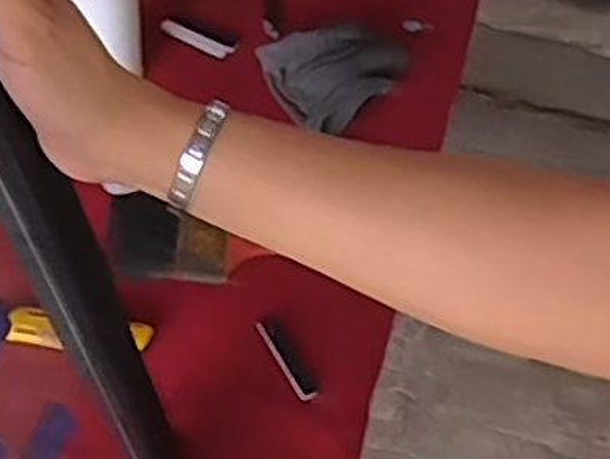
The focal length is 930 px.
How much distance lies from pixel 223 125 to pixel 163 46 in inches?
26.27

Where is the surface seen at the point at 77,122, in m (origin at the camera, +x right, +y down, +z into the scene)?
(-0.096, -0.045, 0.391)

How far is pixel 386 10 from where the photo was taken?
43.74 inches

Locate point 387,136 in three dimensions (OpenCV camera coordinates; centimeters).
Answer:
(8.8, -9.9, 100.4)

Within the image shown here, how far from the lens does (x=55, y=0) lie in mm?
383

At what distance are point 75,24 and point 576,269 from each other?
23.3 cm

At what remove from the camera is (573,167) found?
80.44 inches

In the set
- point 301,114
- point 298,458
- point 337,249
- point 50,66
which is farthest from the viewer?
point 301,114

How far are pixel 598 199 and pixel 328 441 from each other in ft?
1.435

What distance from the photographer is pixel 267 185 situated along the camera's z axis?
0.406 metres

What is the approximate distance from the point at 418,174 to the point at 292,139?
5.6 centimetres

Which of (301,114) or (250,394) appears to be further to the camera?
(301,114)

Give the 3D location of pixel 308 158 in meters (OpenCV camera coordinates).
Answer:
(0.001, -0.031, 0.404)

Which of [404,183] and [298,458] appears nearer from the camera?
[404,183]

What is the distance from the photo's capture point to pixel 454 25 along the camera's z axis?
1081 mm

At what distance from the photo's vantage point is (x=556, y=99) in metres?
2.105

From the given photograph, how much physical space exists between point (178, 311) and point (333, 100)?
29.1 cm

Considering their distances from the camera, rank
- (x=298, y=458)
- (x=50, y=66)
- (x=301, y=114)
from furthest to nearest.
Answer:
1. (x=301, y=114)
2. (x=298, y=458)
3. (x=50, y=66)

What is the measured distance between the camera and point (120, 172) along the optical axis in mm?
413

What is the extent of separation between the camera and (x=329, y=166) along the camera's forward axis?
1.326 ft

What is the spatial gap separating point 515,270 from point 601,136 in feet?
5.801

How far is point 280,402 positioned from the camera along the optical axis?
0.780m
